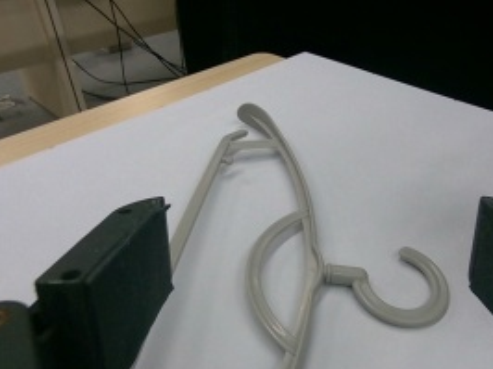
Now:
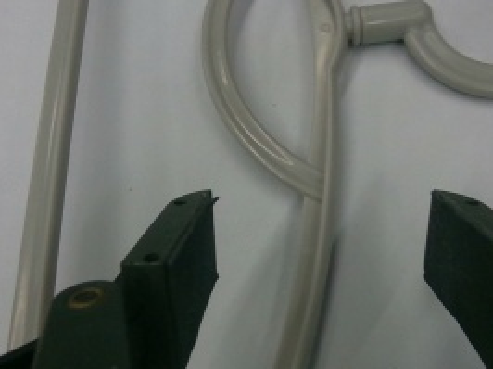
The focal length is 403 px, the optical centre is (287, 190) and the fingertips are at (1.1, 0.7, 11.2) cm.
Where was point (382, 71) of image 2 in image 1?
[339, 300]
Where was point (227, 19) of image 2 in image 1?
[263, 251]
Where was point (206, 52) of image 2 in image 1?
[249, 265]
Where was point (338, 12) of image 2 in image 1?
[320, 264]
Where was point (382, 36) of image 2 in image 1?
[341, 281]
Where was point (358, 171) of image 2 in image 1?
[317, 349]
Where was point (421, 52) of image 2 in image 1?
[360, 294]
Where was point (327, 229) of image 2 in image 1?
out of view
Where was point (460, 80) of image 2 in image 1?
[381, 313]
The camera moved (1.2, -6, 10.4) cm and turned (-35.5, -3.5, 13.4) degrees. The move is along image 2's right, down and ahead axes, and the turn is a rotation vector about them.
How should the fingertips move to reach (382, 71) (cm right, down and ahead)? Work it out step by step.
Match in image 1: (339, 300)
Lens distortion: small
Corrected for the turn = (339, 300) rotated by (35.5, 3.5, -13.4) degrees = (362, 24)
Disparity in y = 24 - 71 = -47 px
Pixels from centre = 24 - 190 = -166 px
Depth = (focal length × move down - pixels from centre × move ahead) / disparity = (403 × (-6) - (-166) × 10.4) / (-47) = (-2418 - (-1726.4)) / (-47) = -691.6 / (-47) = 14.7 cm
Right of the camera = (x - centre x) × depth / focal length = (382 - 287) × 14.7 / 403 = 3.5 cm
Down from the camera = (y - centre y) × depth / focal length = (71 - 190) × 14.7 / 403 = -4.3 cm
Offset = (right, down, depth) - fingertips = (3.5, -4.3, 14.7) - (1.1, 0.7, 11.2) = (2.4, -5.0, 3.5) cm
If I closed now, would that point be between the fingertips? no
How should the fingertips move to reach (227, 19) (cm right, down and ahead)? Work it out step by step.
Match in image 1: (263, 251)
Lens distortion: small
Corrected for the turn = (263, 251) rotated by (35.5, 3.5, -13.4) degrees = (271, -10)
Disparity in x = 271 - 227 = 44 px
Pixels from centre = 271 - 287 = -16 px
Depth = (focal length × move right - pixels from centre × move ahead) / disparity = (403 × 1.2 - (-16) × 10.4) / 44 = (483.6 - (-166.4)) / 44 = 650 / 44 = 14.8 cm
Right of the camera = (x - centre x) × depth / focal length = (227 - 287) × 14.8 / 403 = -2.2 cm
Down from the camera = (y - centre y) × depth / focal length = (19 - 190) × 14.8 / 403 = -6.3 cm
Offset = (right, down, depth) - fingertips = (-2.2, -6.3, 14.8) - (1.1, 0.7, 11.2) = (-3.3, -7.0, 3.6) cm
If I closed now, would that point be between the fingertips? no
